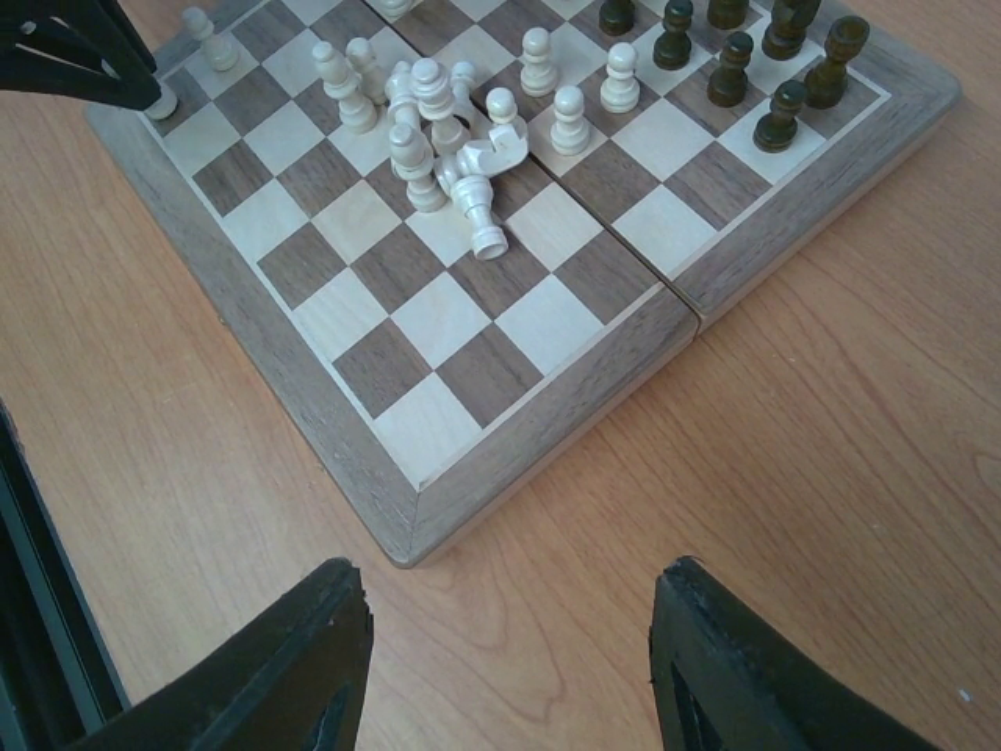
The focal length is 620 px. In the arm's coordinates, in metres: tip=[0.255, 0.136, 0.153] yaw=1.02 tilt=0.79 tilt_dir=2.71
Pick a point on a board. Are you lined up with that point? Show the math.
Board: at (435, 371)
Spot straight below the gripper: (556, 587)
Offset right in the image ≈ -0.043 m
Offset up in the image ≈ 0.078 m
Image right, in the arm's axes = (cos(yaw), sin(yaw)) = (cos(1.02), sin(1.02)) = (0.523, 0.852)
Image up, in the arm's axes = (-sin(yaw), cos(yaw)) = (-0.852, 0.523)
Move = offset right · image right + offset up · image up = -0.043 · (0.523, 0.852) + 0.078 · (-0.852, 0.523) = (-0.089, 0.004) m
Goal = tip + move = (0.255, 0.136) + (-0.089, 0.004) = (0.166, 0.140) m
Length of the move = √((-0.089)² + 0.004²) = 0.089 m
Lined up (within 0.02 m)? 0.089 ≥ 0.02, so no
